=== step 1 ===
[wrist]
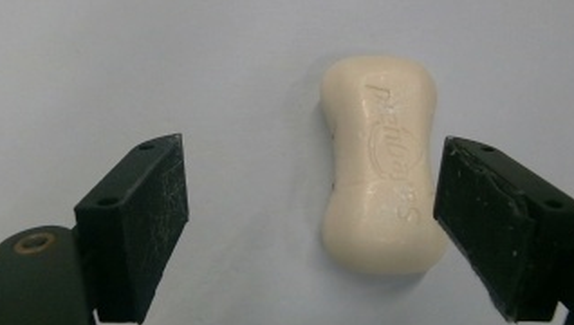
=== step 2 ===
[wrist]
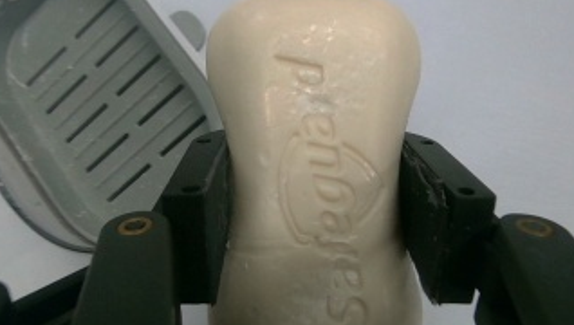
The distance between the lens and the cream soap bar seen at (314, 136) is 76 millimeters.
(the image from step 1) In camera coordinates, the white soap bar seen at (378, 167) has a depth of 154 millimeters.
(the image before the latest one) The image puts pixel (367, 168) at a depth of 154 millimeters.
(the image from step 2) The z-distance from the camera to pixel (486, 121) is 208 millimeters.
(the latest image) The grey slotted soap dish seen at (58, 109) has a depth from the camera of 170 millimeters.
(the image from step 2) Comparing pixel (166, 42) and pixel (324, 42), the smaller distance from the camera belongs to pixel (324, 42).
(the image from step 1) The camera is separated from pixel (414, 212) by 149 millimeters.
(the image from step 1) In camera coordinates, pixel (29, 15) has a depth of 191 millimeters.
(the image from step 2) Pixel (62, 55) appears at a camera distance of 171 millimeters.
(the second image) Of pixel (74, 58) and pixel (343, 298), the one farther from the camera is pixel (74, 58).
